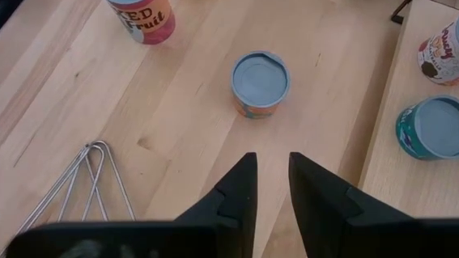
If I put my fingers on the right side of the teal-labelled can at (x=436, y=124), from the camera's view, are they between the teal-labelled can at (x=436, y=124) and the blue-topped can at (x=260, y=82)?
Answer:
no
If a laser pointer held at the blue-topped can at (x=260, y=82) put its dot on the teal-labelled can at (x=436, y=124), in which direction across the image was it shining, left or right?
Answer:
right
